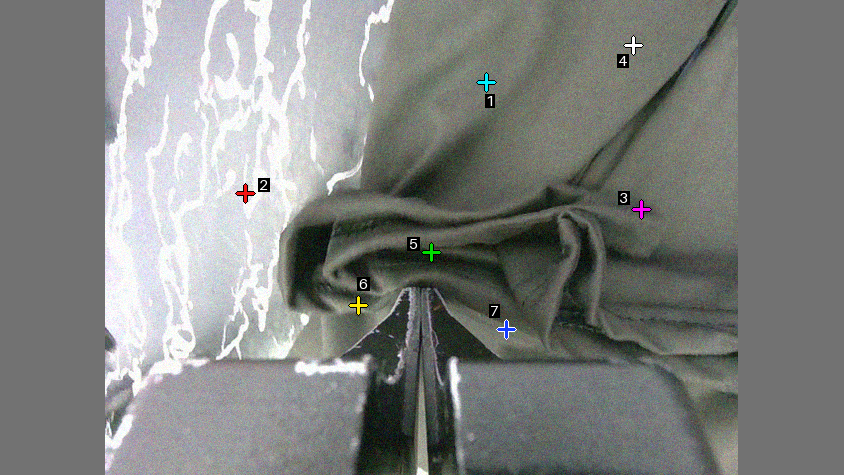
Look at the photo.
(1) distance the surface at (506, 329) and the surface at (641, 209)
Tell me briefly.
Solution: About 6.9cm.
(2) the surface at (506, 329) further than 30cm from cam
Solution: No
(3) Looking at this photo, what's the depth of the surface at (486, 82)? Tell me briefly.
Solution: Maybe 15.2cm.
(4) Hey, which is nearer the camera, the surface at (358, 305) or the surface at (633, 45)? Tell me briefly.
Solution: the surface at (633, 45)
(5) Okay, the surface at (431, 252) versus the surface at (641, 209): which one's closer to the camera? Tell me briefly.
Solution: The surface at (641, 209), I think.
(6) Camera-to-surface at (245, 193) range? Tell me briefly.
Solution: 21.6cm.
